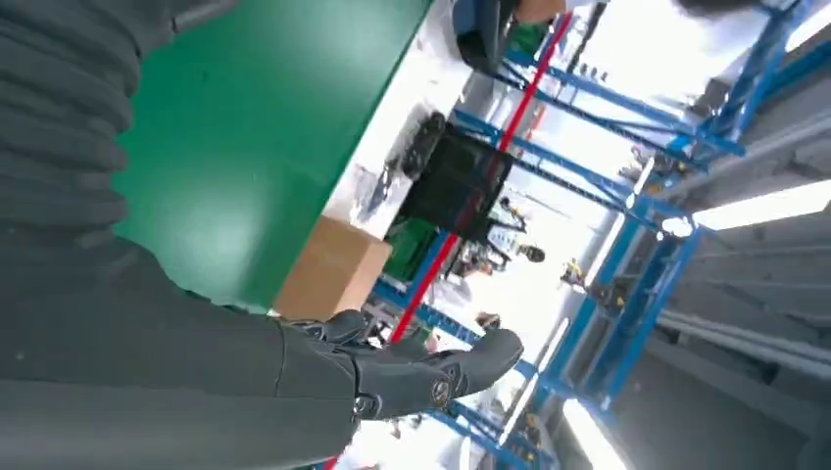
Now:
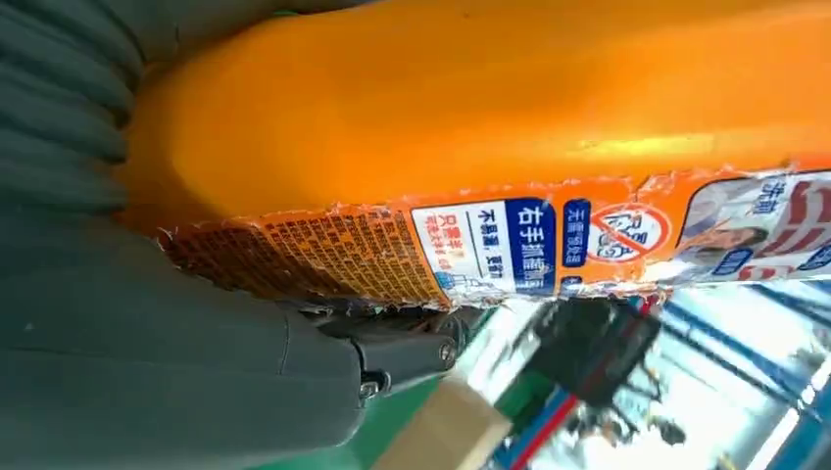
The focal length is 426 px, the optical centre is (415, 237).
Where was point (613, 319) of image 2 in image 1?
[478, 162]
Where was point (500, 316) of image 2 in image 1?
[365, 151]
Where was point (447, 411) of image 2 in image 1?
[332, 241]
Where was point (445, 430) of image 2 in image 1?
[333, 256]
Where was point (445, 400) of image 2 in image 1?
[331, 234]
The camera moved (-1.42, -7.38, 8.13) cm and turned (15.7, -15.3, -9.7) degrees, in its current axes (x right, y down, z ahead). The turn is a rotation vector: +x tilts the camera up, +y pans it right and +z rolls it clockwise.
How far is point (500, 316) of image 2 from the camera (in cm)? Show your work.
Match in image 1: (365, 151)
Lens distortion: small
With the camera's turn undone = (365, 151) rotated by (-15.7, 15.3, 9.7) degrees = (485, 271)
Disparity in y = 271 - 316 = -45 px
Pixels from centre = 271 - 237 = 34 px
Depth = (focal length · move down - pixels from centre · move ahead) / disparity = (426 · (-7.38) - 34 · 8.13) / (-45) = (-3143.88 - 276.42) / (-45) = -3420.3 / (-45) = 76.0 cm
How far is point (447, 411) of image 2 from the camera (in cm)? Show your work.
Match in image 1: (332, 241)
Lens distortion: small
With the camera's turn undone = (332, 241) rotated by (-15.7, 15.3, 9.7) degrees = (436, 355)
Disparity in y = 355 - 411 = -56 px
Pixels from centre = 355 - 237 = 118 px
Depth = (focal length · move down - pixels from centre · move ahead) / disparity = (426 · (-7.38) - 118 · 8.13) / (-56) = (-3143.88 - 959.34) / (-56) = -4103.22 / (-56) = 73.3 cm
